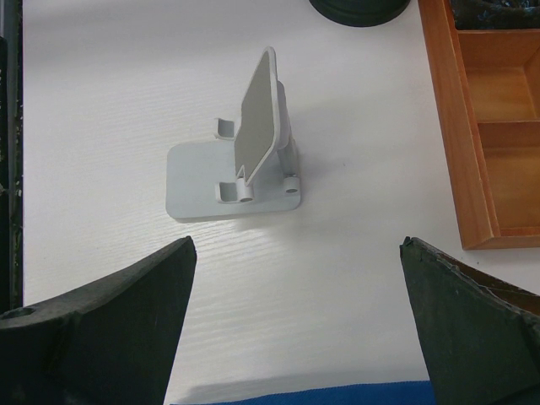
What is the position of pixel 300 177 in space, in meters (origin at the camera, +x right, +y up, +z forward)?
(0.027, 0.021, 0.311)

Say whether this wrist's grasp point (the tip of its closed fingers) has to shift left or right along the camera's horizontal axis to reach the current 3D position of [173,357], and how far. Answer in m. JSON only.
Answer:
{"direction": "left", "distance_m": 0.045}

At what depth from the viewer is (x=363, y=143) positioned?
31.6cm

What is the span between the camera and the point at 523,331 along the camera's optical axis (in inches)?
2.50

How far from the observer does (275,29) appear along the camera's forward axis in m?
0.360

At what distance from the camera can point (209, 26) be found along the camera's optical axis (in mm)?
367

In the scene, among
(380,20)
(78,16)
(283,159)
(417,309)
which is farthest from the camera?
(78,16)

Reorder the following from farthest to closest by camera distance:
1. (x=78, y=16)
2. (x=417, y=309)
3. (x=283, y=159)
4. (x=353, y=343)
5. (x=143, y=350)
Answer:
1. (x=78, y=16)
2. (x=283, y=159)
3. (x=353, y=343)
4. (x=417, y=309)
5. (x=143, y=350)

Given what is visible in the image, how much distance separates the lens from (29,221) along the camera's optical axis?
12.58 inches

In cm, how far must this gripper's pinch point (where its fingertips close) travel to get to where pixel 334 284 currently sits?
14.5

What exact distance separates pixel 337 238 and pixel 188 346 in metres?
0.140

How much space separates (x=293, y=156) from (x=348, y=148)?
0.162 ft

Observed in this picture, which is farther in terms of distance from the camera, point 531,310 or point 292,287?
point 292,287

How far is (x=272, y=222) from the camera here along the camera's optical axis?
0.986 feet

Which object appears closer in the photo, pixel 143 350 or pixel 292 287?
pixel 143 350

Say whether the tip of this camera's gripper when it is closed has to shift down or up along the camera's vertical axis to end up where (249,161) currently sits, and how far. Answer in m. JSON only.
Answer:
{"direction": "up", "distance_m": 0.043}

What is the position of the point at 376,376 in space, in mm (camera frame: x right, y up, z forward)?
(78, -127, 258)

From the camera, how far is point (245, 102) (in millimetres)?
251

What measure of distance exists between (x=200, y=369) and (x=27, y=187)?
0.214 meters

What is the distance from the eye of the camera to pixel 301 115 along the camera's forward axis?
0.329 metres

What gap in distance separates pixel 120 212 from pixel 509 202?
12.74 inches

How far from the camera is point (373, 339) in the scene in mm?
266

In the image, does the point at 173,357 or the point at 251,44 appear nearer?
the point at 173,357

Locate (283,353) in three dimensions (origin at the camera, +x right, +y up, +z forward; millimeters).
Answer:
(11, -111, 269)

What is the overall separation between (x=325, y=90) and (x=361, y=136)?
5.6cm

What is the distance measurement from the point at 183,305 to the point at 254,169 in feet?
0.345

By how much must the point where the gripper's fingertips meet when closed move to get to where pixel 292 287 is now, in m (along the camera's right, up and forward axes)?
(0.006, -0.049, 0.134)
